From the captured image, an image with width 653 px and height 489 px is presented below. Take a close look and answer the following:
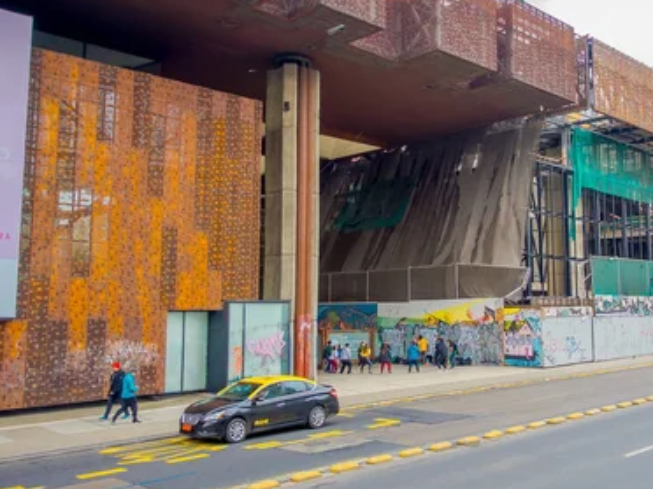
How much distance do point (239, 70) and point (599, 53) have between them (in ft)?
70.4

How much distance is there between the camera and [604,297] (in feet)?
135

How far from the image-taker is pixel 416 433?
1738 cm

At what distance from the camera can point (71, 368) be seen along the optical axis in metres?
22.8

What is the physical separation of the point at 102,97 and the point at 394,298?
80.1 ft

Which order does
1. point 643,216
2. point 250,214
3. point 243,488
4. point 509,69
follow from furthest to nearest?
point 643,216, point 509,69, point 250,214, point 243,488

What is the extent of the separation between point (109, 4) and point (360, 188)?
3092 cm

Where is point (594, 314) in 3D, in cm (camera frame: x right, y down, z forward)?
(1449, 382, 3834)

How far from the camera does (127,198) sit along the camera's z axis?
2458 centimetres

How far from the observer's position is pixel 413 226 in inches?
1909

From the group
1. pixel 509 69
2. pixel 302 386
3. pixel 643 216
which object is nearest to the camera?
pixel 302 386

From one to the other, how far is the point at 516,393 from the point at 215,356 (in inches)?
422

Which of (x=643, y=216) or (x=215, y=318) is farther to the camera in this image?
(x=643, y=216)

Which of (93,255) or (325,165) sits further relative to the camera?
(325,165)

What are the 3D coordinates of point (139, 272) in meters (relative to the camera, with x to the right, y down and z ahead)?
(-6.08, 0.91, 24.65)

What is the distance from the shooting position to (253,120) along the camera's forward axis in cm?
2817

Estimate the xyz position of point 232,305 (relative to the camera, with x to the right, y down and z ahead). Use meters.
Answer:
(-3.29, 2.17, 26.31)

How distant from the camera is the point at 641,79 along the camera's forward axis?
45306 millimetres

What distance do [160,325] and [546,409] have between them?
42.1ft

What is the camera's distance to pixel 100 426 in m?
19.7

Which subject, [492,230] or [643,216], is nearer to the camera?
[492,230]

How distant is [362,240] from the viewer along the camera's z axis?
5205 centimetres

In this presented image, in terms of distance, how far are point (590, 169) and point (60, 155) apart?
36886 mm
